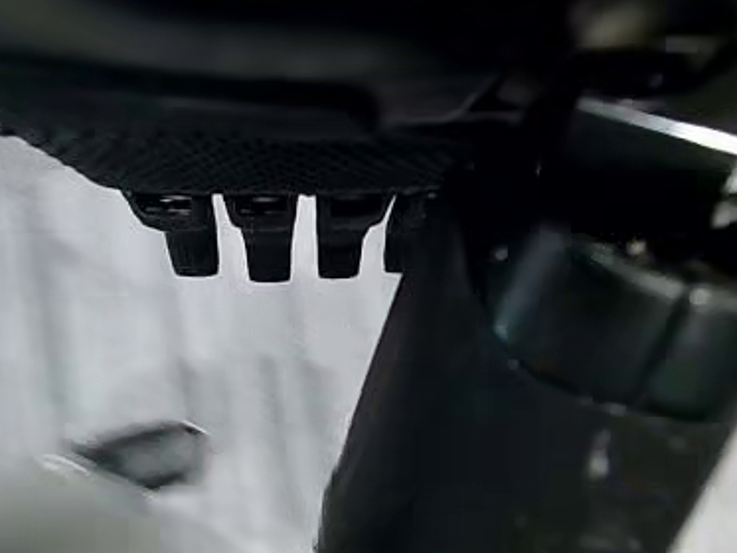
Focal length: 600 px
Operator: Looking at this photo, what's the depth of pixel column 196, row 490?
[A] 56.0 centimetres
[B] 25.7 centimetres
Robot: [A] 56.0 centimetres
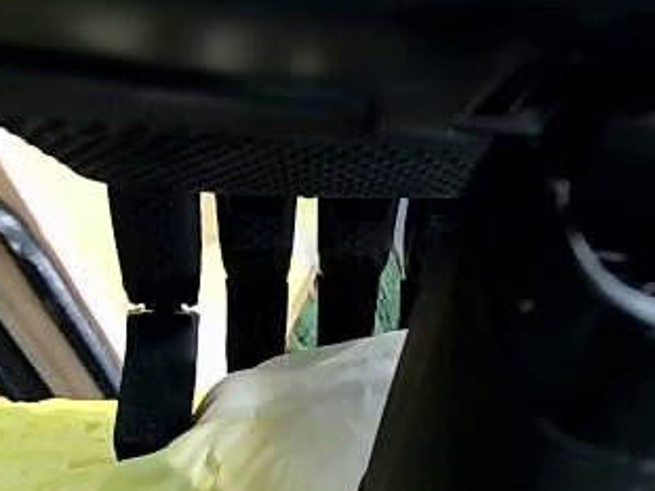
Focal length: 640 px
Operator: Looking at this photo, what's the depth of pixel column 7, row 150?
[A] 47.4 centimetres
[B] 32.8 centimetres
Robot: [B] 32.8 centimetres
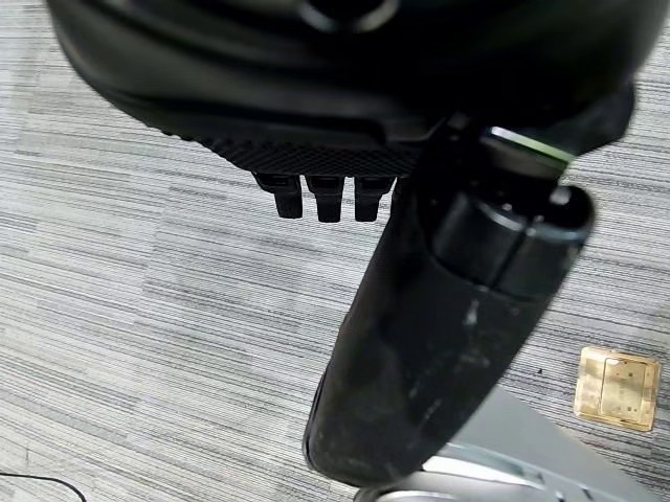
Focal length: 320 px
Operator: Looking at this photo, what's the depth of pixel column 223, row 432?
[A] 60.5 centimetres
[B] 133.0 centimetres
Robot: [A] 60.5 centimetres
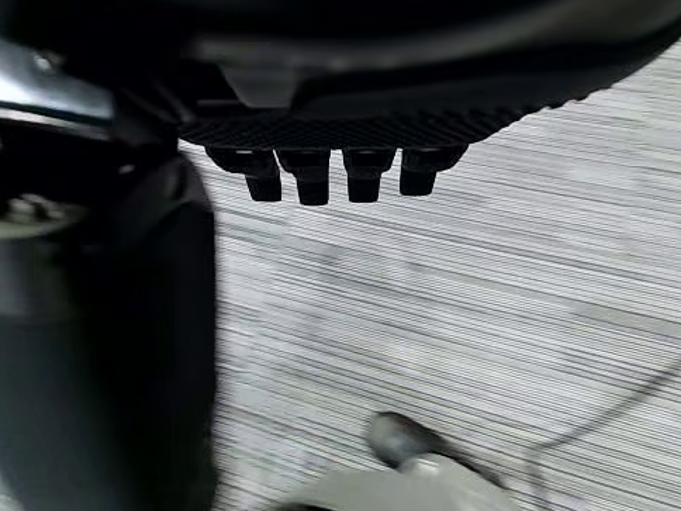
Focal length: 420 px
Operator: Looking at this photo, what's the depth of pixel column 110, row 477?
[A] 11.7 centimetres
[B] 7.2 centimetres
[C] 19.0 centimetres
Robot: [B] 7.2 centimetres
